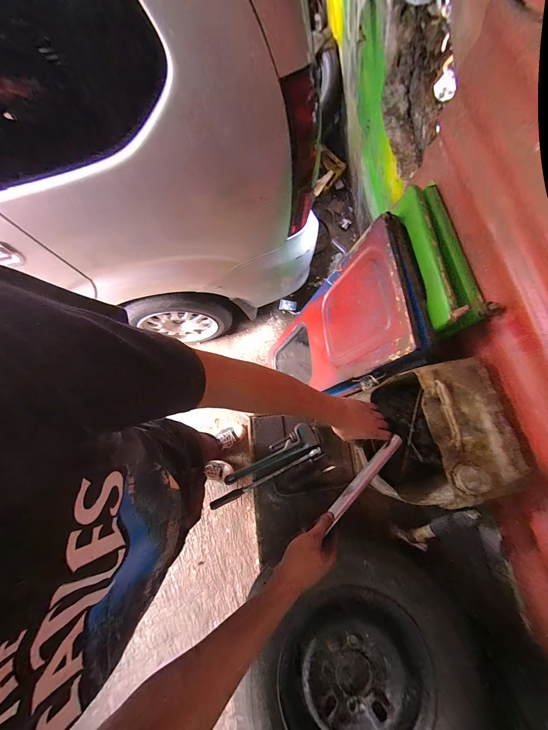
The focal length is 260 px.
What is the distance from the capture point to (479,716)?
51.5 centimetres

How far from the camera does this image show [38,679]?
177mm

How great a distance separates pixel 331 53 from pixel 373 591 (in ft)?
8.157

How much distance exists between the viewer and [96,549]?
21.6 cm

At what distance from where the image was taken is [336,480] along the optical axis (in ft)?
2.476

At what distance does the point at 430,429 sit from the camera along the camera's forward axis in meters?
0.557

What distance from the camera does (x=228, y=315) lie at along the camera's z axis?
1.379m

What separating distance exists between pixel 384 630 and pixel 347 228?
1.953 metres

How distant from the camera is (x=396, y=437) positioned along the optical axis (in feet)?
1.832

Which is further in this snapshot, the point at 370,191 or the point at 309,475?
the point at 370,191

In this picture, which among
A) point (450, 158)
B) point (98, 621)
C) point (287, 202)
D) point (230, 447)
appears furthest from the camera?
point (230, 447)

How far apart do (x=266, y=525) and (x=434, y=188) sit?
3.175 ft

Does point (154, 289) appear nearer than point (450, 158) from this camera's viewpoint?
No

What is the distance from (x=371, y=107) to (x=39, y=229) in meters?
1.460

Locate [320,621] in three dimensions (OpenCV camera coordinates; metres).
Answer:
(0.112, 0.624, 0.631)

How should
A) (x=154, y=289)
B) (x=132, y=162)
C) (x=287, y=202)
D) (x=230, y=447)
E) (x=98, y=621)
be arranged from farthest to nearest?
(x=230, y=447) → (x=154, y=289) → (x=287, y=202) → (x=132, y=162) → (x=98, y=621)

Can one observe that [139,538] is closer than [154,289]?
Yes

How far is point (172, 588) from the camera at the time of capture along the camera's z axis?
121.8 cm

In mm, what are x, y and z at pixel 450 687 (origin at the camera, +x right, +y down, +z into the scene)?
(368, 671, 540)

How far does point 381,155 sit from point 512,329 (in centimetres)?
112.1

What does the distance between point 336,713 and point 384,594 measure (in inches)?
9.40

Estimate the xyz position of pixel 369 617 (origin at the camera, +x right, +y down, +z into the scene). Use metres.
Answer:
(0.223, 0.591, 0.607)

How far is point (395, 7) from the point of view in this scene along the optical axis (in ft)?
2.778
